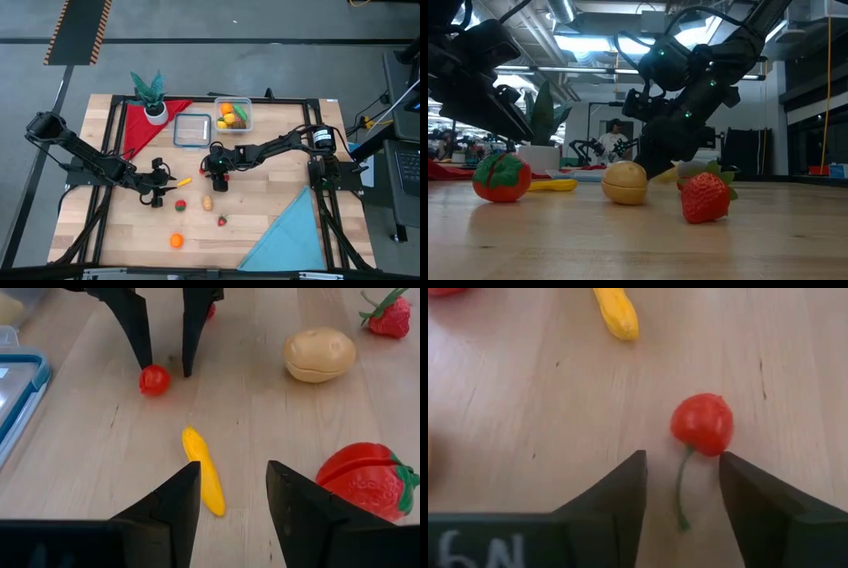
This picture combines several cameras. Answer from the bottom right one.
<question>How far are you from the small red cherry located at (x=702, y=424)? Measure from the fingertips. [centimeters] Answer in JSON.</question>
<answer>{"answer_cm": 2.4}</answer>
